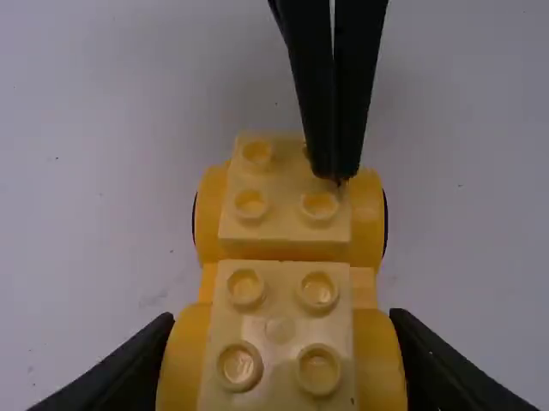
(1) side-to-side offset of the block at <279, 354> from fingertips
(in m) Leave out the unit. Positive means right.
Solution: -0.001
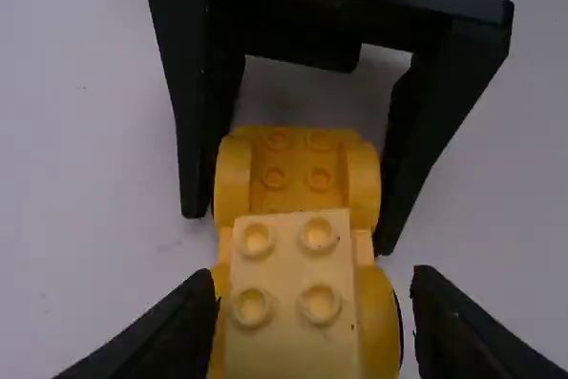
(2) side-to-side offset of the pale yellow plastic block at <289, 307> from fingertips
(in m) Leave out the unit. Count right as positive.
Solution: -0.006
